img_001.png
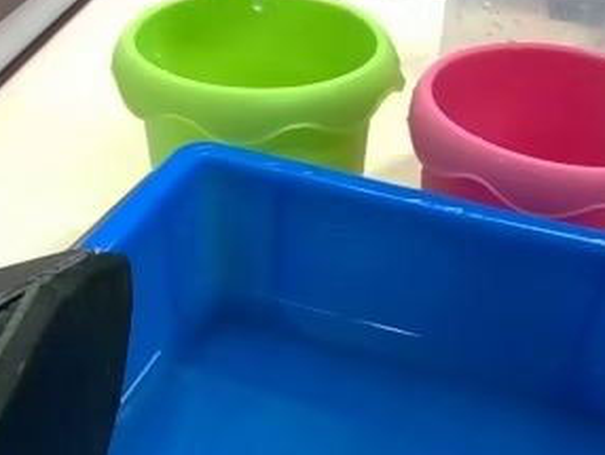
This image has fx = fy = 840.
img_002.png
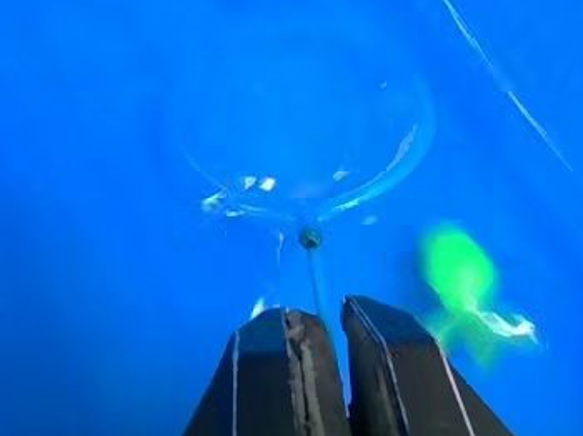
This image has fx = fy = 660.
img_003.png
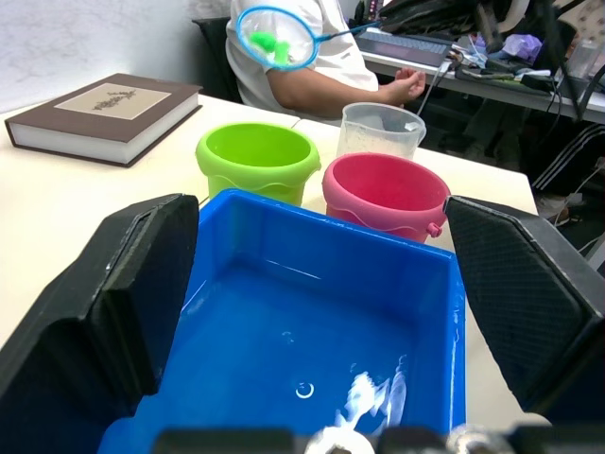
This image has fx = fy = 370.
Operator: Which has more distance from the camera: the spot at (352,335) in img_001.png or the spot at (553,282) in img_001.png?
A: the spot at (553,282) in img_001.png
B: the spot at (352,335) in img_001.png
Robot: B
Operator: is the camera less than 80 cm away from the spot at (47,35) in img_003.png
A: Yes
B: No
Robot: A
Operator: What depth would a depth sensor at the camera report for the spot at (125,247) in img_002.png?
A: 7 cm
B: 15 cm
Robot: B
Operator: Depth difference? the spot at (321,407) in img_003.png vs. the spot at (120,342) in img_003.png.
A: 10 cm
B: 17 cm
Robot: B
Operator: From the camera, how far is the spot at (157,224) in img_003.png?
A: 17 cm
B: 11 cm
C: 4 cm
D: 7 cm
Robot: D
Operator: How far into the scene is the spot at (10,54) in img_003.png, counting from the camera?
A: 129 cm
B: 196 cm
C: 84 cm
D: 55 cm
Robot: D
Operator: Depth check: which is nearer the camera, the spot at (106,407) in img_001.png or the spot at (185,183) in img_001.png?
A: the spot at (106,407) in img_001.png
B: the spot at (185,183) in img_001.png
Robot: A
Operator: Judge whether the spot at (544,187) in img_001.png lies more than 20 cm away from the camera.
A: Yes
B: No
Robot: A
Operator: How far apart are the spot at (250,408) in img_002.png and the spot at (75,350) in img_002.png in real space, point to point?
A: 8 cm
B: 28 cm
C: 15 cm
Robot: A
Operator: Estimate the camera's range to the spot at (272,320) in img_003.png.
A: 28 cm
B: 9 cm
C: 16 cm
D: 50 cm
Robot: A
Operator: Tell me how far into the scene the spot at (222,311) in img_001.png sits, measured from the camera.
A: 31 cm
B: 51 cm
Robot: A
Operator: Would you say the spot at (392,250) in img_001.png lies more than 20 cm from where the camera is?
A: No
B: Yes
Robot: B
